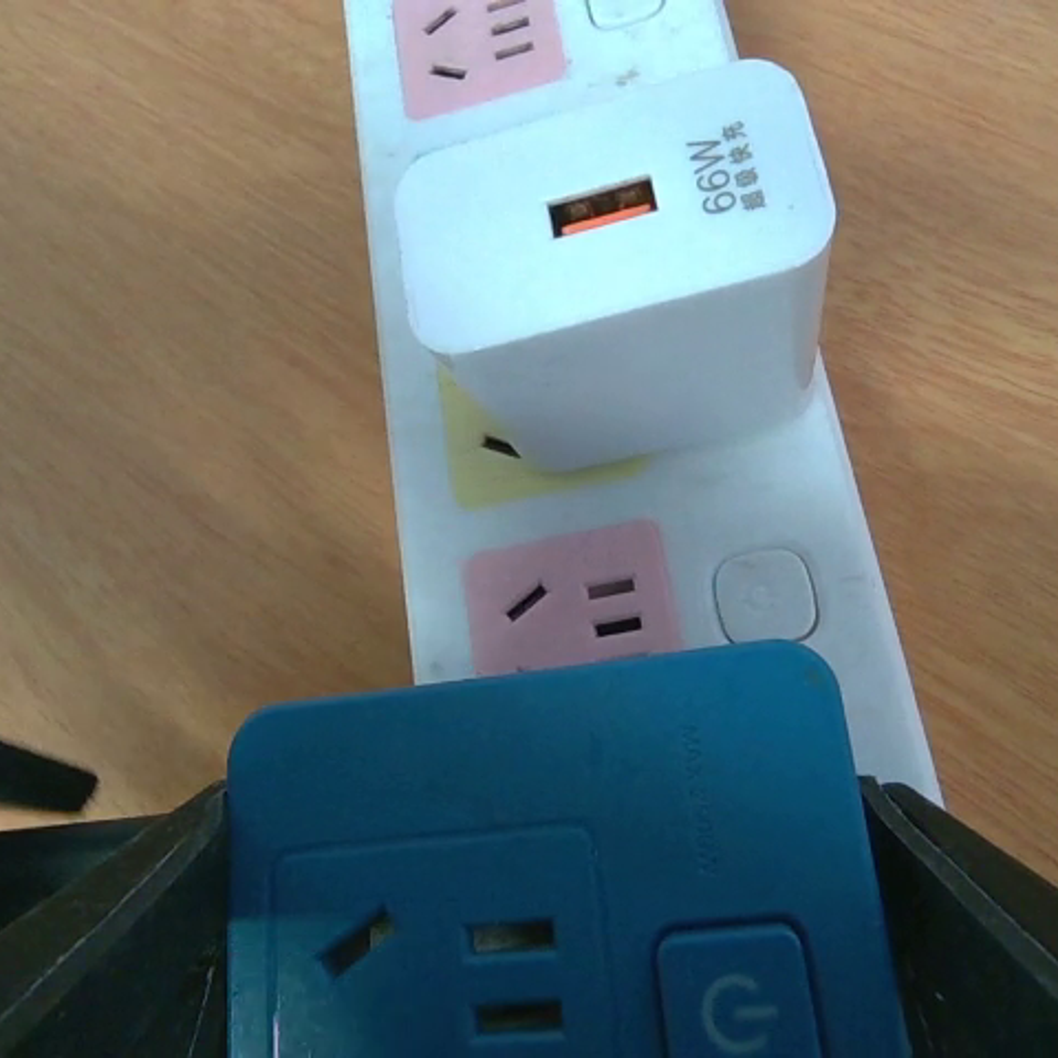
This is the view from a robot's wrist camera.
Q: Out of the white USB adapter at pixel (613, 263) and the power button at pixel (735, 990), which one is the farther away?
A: The white USB adapter is further.
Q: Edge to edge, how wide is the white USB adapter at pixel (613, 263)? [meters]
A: It's about 0.05 m across.
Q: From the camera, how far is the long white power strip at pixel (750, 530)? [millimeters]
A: 138 mm from the camera.
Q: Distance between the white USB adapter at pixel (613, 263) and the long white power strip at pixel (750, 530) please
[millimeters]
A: Best guess: 56 mm.
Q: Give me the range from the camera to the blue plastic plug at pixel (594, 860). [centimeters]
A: Depth: 8 cm.
